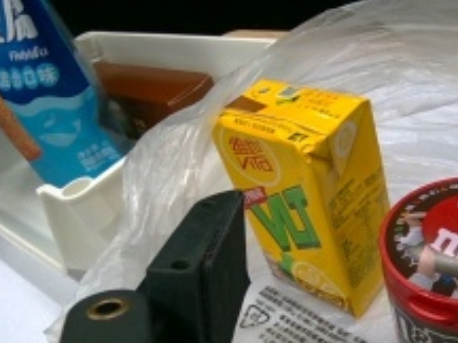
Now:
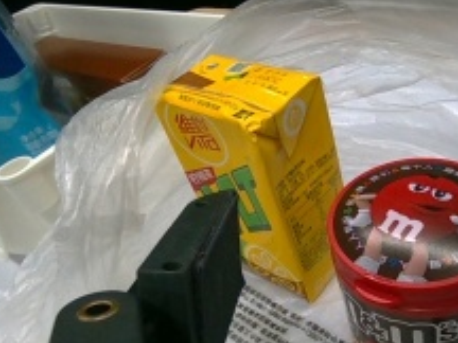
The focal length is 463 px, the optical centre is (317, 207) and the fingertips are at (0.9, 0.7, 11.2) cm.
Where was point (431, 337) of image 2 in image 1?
out of view
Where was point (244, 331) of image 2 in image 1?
out of view
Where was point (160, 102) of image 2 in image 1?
[216, 126]
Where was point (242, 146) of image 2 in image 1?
[295, 167]
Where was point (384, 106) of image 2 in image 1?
[426, 125]
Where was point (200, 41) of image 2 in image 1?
[251, 67]
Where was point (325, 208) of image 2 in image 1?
[373, 226]
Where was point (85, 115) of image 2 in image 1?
[149, 139]
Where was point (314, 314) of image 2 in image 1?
[361, 329]
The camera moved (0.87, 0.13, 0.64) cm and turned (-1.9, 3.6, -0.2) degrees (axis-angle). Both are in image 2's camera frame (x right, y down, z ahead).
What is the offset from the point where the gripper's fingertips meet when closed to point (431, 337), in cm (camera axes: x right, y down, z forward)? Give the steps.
Match in image 1: out of view, so can't triangulate
Depth ~ 15.8 cm
Right of the camera = (x - centre x) * depth / focal length = (431 - 317) * 15.8 / 463 = 3.9 cm
Down from the camera = (y - centre y) * depth / focal length = (337 - 207) * 15.8 / 463 = 4.4 cm
From the fingertips = (right, down, depth) - fingertips = (3.9, 4.4, 15.8) - (0.9, 0.7, 11.2) = (3.0, 3.7, 4.6) cm
Between the fingers? no
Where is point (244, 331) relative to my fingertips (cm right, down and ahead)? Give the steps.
Match in image 1: out of view, so can't triangulate
Depth ~ 22.6 cm
Right of the camera = (x - centre x) * depth / focal length = (244 - 317) * 22.6 / 463 = -3.6 cm
Down from the camera = (y - centre y) * depth / focal length = (331 - 207) * 22.6 / 463 = 6.1 cm
From the fingertips = (right, down, depth) - fingertips = (-3.6, 6.1, 22.6) - (0.9, 0.7, 11.2) = (-4.5, 5.4, 11.4) cm
Between the fingers? no
